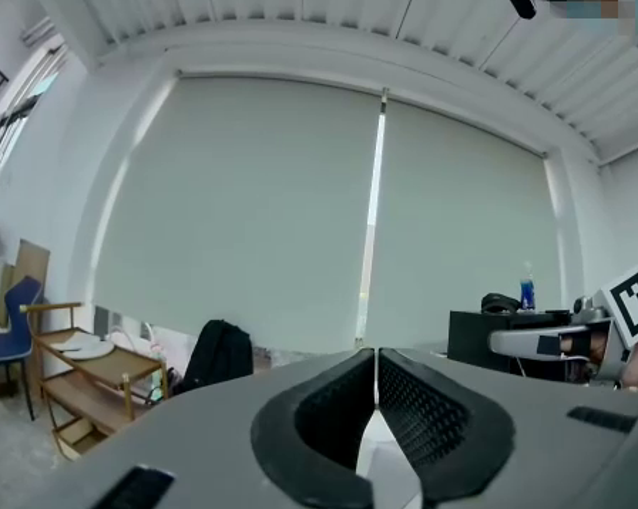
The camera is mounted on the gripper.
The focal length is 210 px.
What is the depth value of the spot at pixel (x=267, y=376)? A rough figure will do. Answer: 83 millimeters
Camera distance of the spot at pixel (x=349, y=359)? A rough figure will do. Answer: 96 millimeters
What's the z-distance of the spot at pixel (x=259, y=211) from the camera? A rough figure will do. Answer: 1179 millimeters
